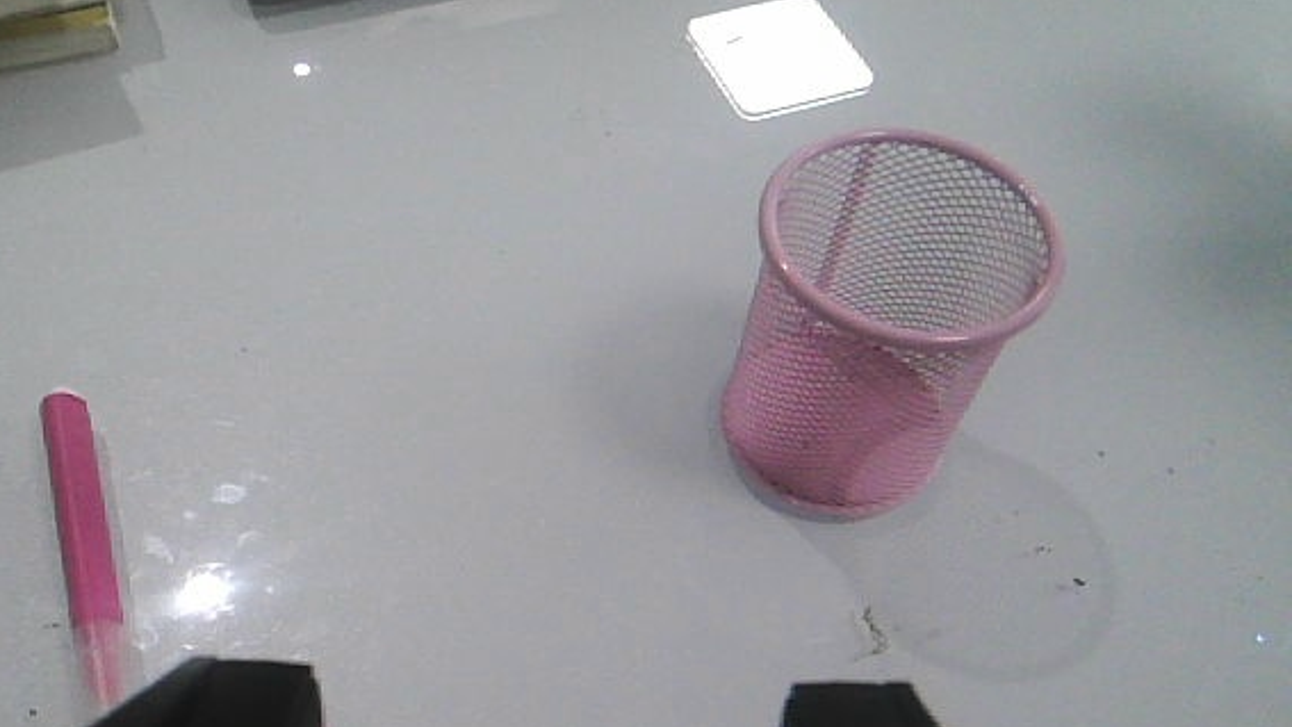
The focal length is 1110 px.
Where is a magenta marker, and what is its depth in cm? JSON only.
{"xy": [94, 595], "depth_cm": 35.6}
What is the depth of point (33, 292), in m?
0.439
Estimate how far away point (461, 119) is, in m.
0.500
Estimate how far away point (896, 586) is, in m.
0.380
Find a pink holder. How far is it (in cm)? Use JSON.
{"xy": [914, 256], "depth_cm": 37.8}
